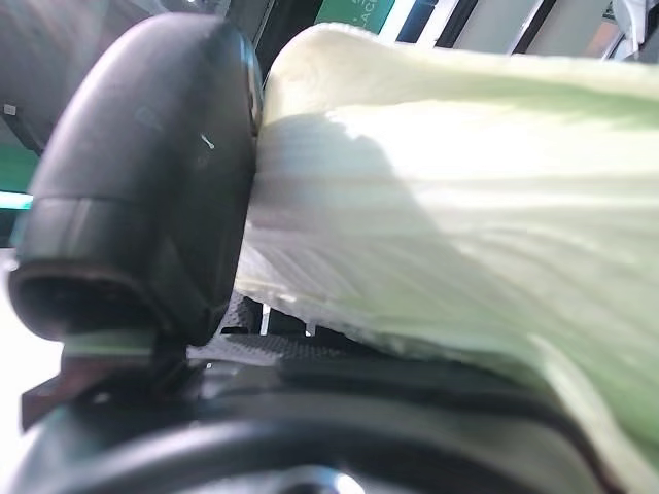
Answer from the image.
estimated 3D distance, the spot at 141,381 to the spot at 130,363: 3 mm.
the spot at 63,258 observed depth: 46 mm.
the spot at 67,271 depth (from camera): 45 mm.
